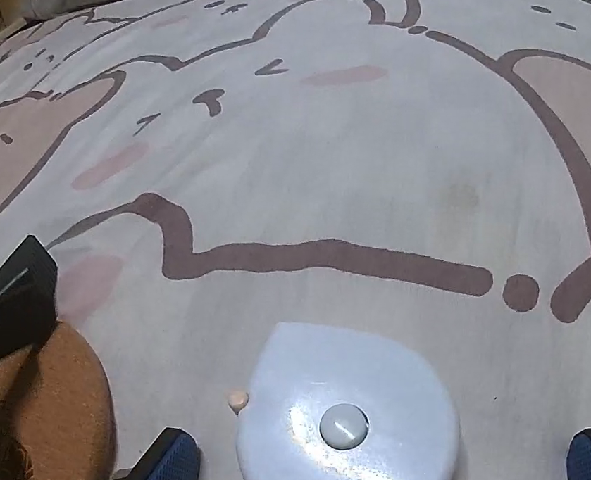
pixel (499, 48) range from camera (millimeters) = 243
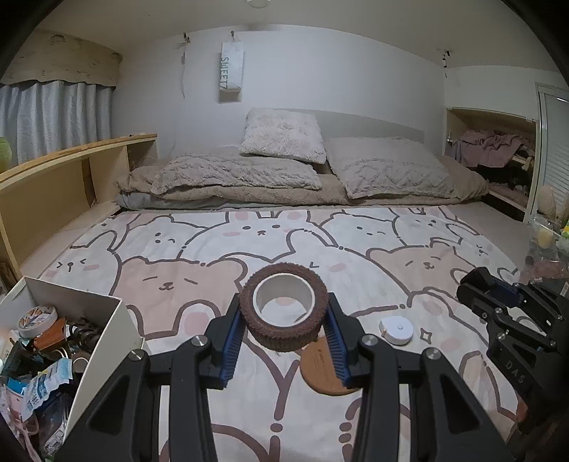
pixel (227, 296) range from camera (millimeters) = 388
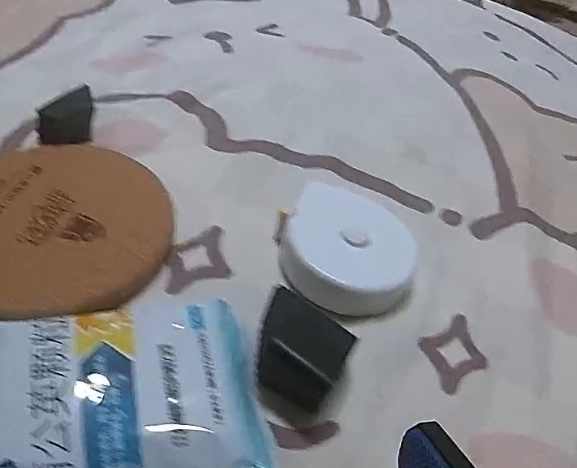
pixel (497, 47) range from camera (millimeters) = 440
